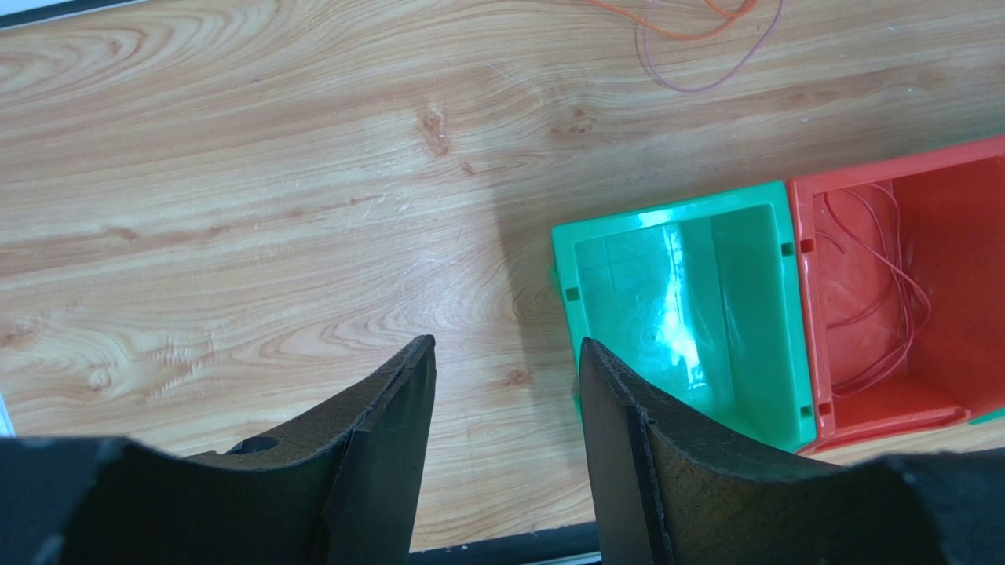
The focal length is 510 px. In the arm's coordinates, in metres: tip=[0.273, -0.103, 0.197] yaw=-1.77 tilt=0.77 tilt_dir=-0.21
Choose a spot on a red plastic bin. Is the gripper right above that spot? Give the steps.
Red plastic bin: pixel (944, 387)
Going straight down, the gripper lands at: (505, 285)
Error right in the image ≈ 0.277 m
Error up in the image ≈ -0.059 m
Image right, in the arm's axes = (cos(yaw), sin(yaw)) = (cos(-1.77), sin(-1.77)) = (-0.198, -0.980)
Image up, in the arm's axes = (-sin(yaw), cos(yaw)) = (0.980, -0.198)
Move = error right × image right + error up × image up = 0.277 × (-0.198, -0.980) + (-0.059) × (0.980, -0.198) = (-0.113, -0.260) m
Goal = tip + move = (0.273, -0.103) + (-0.113, -0.260) = (0.160, -0.363) m
Length of the move = √((-0.113)² + (-0.260)²) = 0.283 m
Lined up (within 0.02 m)? 0.283 ≥ 0.02, so no
